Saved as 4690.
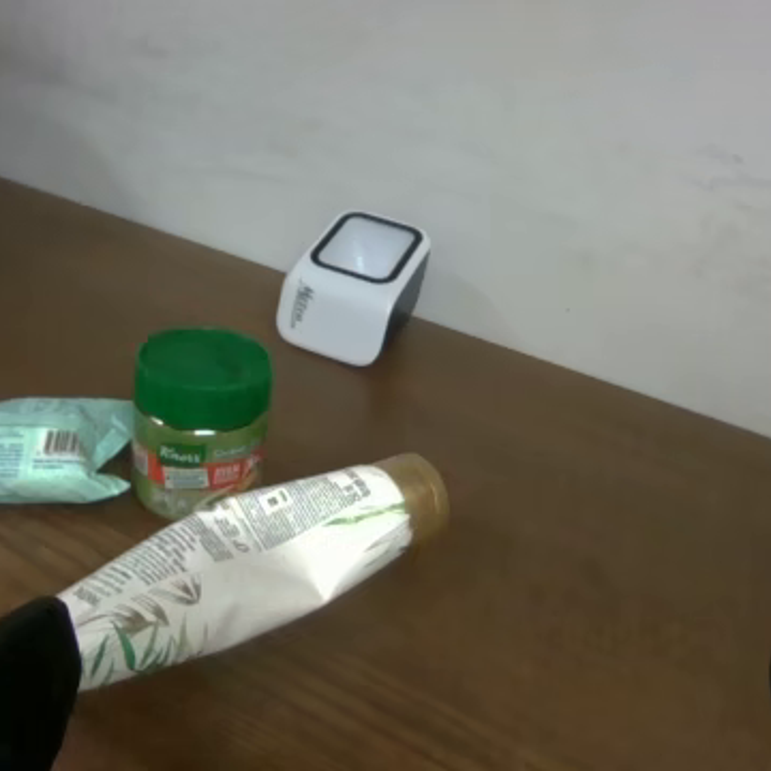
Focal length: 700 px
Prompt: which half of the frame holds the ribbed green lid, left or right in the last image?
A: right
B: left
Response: B

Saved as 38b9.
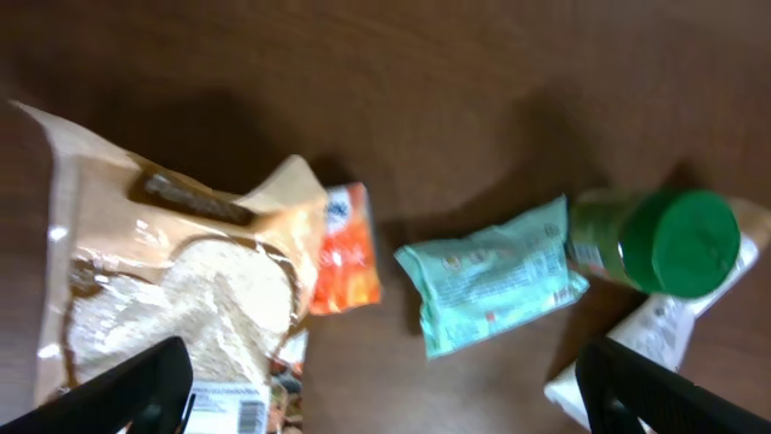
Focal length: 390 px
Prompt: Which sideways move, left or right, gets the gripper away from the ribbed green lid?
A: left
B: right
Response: A

